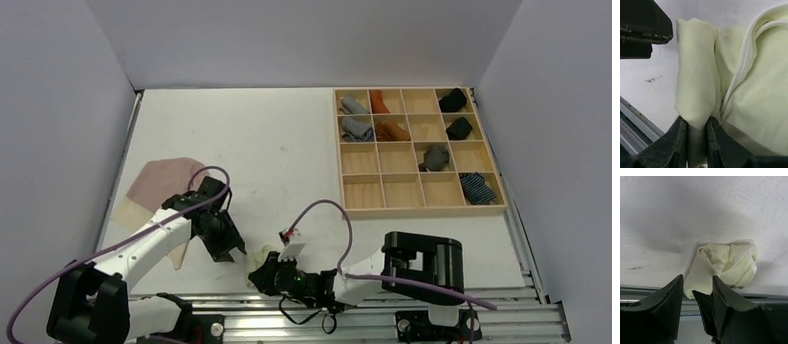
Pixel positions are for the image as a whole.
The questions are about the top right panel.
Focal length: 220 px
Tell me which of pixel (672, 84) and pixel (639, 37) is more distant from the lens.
pixel (672, 84)
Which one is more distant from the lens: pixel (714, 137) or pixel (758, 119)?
pixel (758, 119)
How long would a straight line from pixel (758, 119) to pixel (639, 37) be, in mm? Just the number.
85
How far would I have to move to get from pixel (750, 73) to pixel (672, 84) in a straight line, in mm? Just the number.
80
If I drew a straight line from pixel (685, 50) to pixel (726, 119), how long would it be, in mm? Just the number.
55
